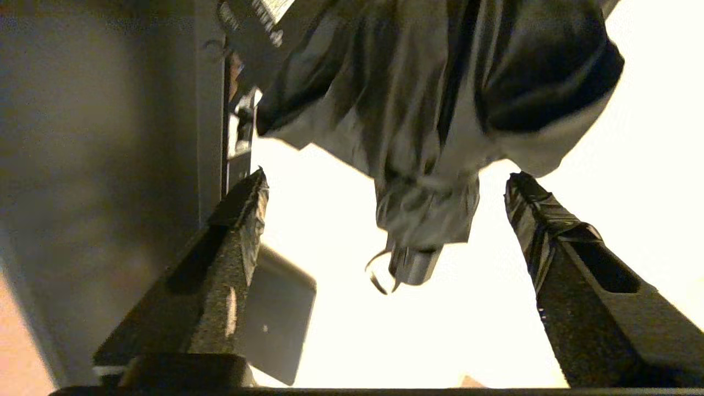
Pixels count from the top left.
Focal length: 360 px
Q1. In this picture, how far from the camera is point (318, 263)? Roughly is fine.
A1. around 18 in

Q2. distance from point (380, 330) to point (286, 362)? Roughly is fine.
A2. around 8 in

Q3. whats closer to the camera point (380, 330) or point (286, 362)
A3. point (380, 330)

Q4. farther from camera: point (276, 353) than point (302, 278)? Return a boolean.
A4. true

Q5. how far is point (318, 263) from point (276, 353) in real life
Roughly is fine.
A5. around 9 in

